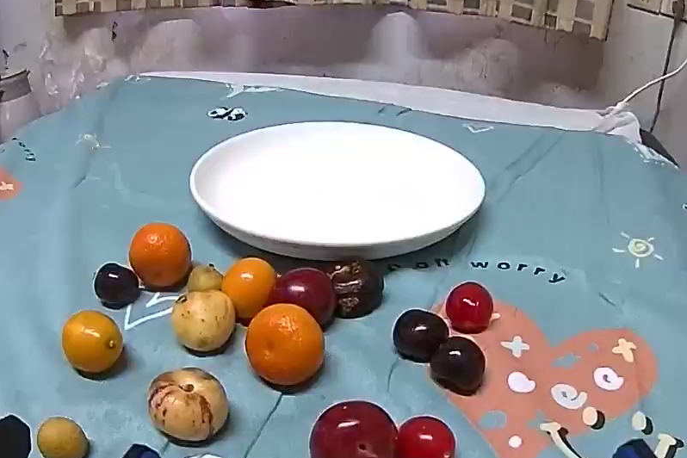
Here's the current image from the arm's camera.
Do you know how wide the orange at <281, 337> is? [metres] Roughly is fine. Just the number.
0.04
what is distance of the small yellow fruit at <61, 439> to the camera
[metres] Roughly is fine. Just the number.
0.22
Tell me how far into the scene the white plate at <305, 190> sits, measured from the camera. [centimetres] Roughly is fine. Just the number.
48
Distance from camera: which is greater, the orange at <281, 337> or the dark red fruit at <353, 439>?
orange
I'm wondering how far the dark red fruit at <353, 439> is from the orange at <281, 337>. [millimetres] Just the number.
77
